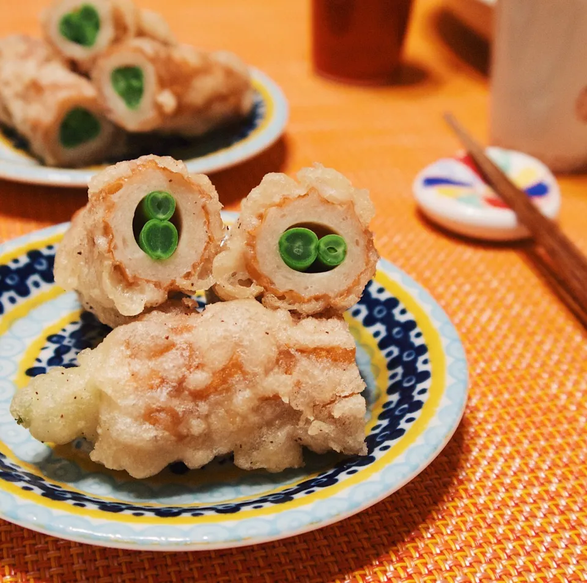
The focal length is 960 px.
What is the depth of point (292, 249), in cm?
22.6
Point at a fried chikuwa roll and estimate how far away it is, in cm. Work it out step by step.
Location: (206, 390)
Endpoints: (13, 405), (360, 380)
Size in pixels = √((360 − 13)² + (405 − 380)²) = 348 px
Physical size ≈ 7.8 cm
Distance from the camera = focal length × physical size / size in pixels = 960 × 7.8 / 348 = 21.5 cm
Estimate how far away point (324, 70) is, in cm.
47.7
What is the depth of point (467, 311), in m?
0.30
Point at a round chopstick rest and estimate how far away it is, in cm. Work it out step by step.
Location: (478, 199)
Endpoints: (416, 197), (560, 193)
Size in pixels = √((560 − 416)² + (197 − 193)²) = 144 px
Physical size ≈ 5.3 cm
Distance from the camera = focal length × physical size / size in pixels = 960 × 5.3 / 144 = 35.3 cm
